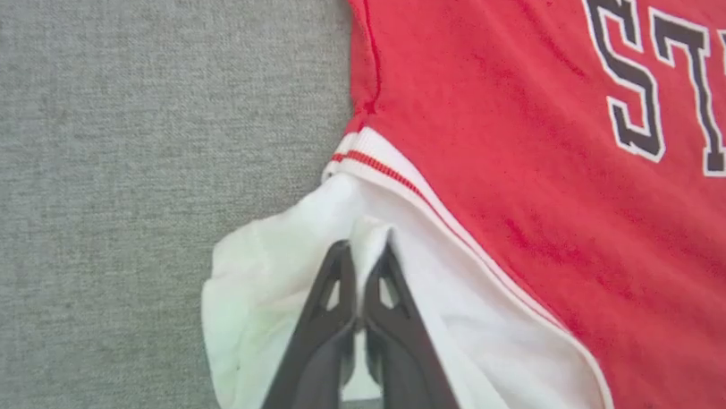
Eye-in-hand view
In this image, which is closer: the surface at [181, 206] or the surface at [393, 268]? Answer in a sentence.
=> Checking the surface at [181, 206] against the surface at [393, 268], the one with less depth is the surface at [393, 268].
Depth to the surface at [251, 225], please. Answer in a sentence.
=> The estimated depth of the surface at [251, 225] from the camera is 125 mm.
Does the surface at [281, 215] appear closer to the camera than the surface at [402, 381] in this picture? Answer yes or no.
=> no
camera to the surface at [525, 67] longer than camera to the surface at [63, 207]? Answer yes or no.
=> yes
